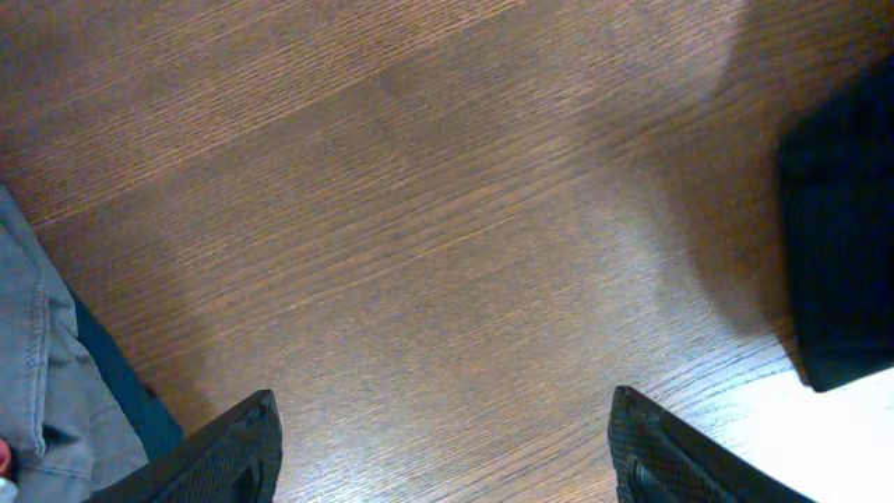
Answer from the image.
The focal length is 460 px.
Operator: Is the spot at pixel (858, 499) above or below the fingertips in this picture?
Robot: below
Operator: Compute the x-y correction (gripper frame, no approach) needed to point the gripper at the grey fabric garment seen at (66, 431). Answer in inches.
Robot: 6.9 in to the left and 3.6 in down
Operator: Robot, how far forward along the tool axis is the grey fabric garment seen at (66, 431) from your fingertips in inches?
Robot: approx. 3.1 in
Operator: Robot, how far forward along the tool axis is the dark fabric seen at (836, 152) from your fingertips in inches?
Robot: approx. 6.9 in
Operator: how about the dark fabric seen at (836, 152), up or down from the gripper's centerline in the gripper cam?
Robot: up
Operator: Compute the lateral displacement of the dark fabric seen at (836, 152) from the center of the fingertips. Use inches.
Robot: 8.4 in to the right
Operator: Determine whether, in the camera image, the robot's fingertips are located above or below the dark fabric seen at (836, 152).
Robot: below
